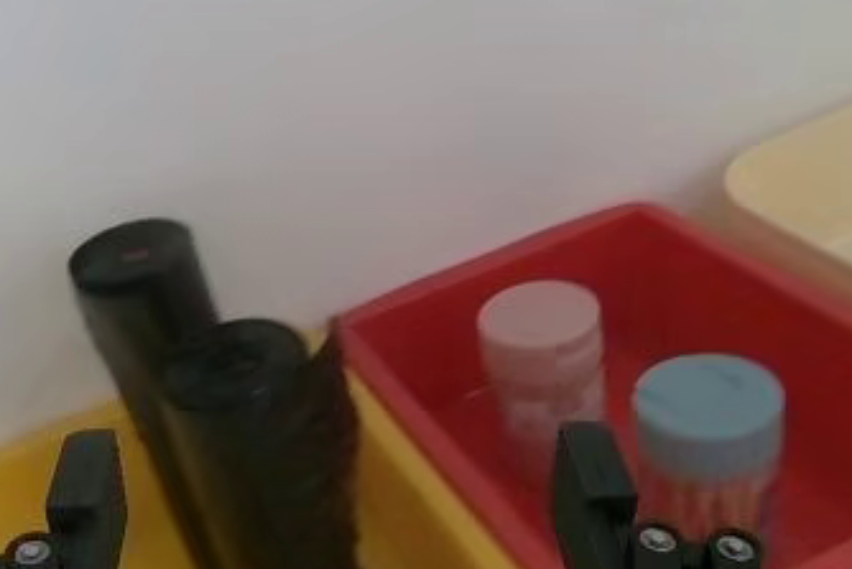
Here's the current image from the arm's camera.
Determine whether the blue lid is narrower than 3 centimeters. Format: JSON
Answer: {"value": false}
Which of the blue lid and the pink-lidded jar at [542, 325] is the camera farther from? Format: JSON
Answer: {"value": "pink-lidded jar"}
